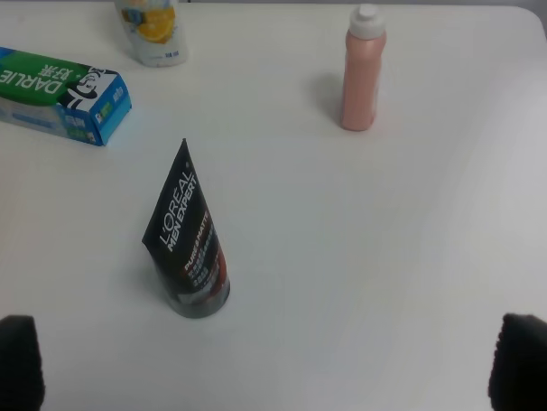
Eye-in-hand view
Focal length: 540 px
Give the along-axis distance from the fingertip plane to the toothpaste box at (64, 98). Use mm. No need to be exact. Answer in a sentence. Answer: The approach-axis offset between the TCP and the toothpaste box is 393 mm.
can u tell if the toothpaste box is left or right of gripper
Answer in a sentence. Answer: With respect to the fingers, the toothpaste box is located on the left.
